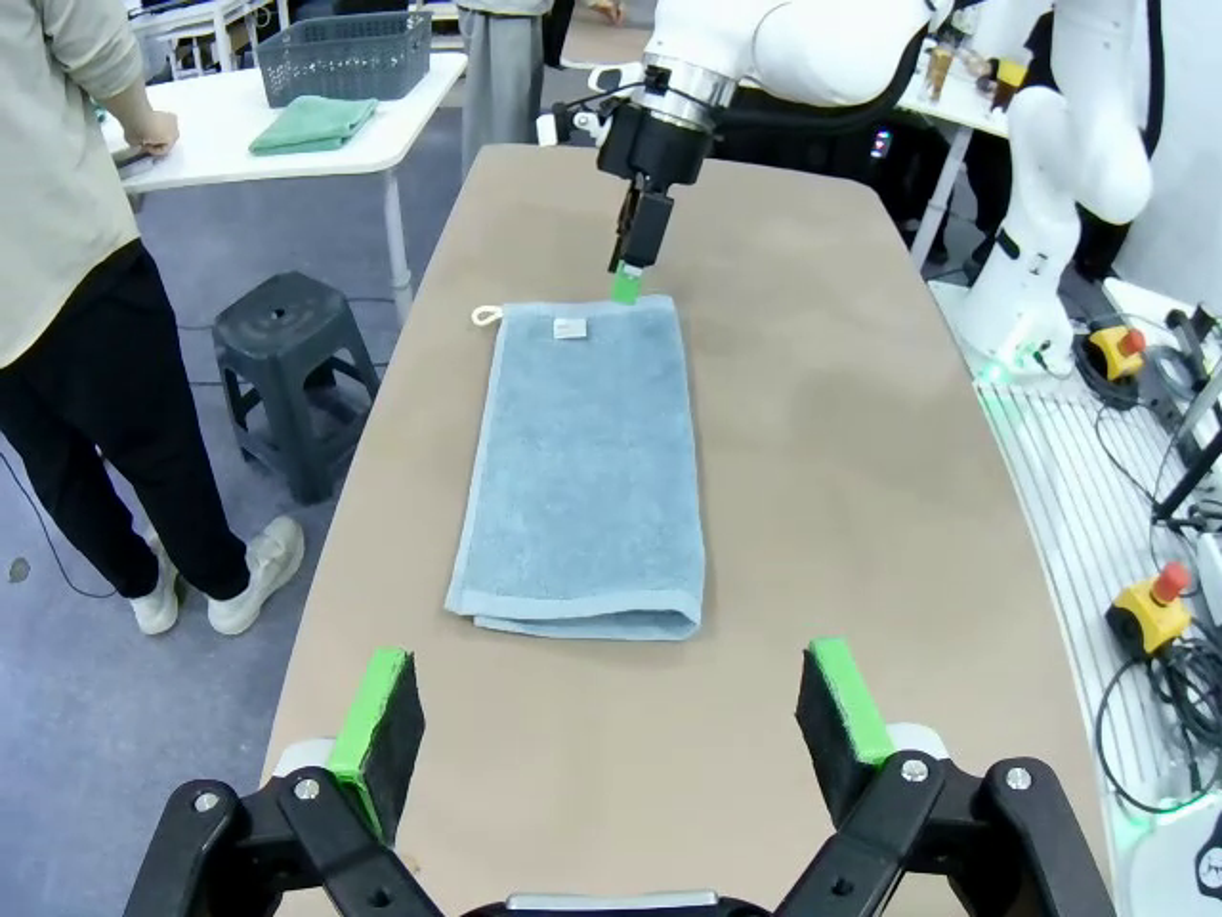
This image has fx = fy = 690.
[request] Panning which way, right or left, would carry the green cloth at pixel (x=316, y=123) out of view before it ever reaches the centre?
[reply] right
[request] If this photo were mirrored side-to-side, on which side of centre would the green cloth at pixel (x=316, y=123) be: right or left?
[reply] right
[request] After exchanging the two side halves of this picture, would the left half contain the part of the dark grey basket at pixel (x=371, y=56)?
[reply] no
